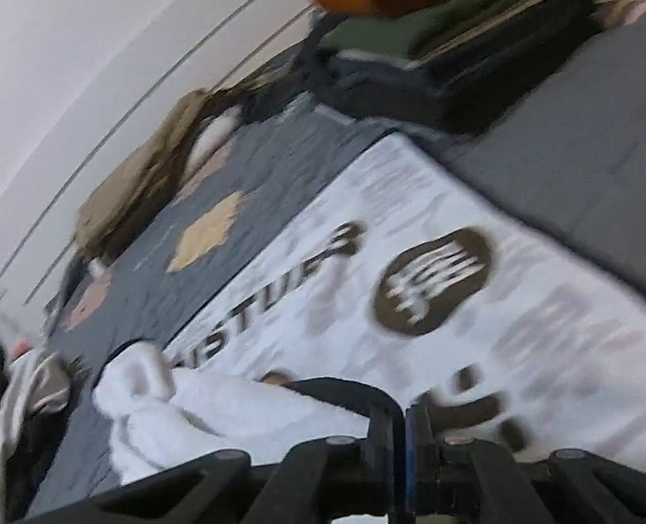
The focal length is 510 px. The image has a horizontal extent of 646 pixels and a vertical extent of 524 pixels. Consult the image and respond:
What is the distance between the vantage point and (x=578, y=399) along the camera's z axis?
9.68 inches

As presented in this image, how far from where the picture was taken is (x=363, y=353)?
39.8cm

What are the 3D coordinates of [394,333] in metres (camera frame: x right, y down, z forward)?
(0.054, 0.055, 0.390)

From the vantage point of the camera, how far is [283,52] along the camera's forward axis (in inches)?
68.97

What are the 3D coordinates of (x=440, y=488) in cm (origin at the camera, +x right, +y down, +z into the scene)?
(2.1, 4.1, 8.6)

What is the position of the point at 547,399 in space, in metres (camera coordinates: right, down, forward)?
(0.124, 0.077, 0.260)

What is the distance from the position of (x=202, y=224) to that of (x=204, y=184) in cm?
29.9

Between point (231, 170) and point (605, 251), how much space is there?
1057mm

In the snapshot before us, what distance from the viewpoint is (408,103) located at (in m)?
0.580

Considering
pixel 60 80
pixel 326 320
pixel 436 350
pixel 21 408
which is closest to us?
pixel 436 350

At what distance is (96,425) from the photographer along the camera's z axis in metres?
0.778

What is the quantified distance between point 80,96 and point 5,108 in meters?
0.342

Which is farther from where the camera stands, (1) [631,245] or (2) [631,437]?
(1) [631,245]

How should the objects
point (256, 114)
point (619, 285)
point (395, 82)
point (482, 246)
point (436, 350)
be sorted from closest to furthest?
point (619, 285), point (436, 350), point (482, 246), point (395, 82), point (256, 114)

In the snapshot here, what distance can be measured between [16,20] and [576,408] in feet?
7.061

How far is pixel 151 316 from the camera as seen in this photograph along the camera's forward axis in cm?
93.7

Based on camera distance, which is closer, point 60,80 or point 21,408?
point 21,408

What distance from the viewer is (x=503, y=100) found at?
0.527 meters

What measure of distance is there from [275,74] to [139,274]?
892 mm

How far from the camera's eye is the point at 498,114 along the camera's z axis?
0.535m

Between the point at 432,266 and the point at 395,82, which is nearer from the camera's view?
the point at 432,266

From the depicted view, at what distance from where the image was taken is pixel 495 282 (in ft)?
1.161

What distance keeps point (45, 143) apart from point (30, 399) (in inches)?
47.78
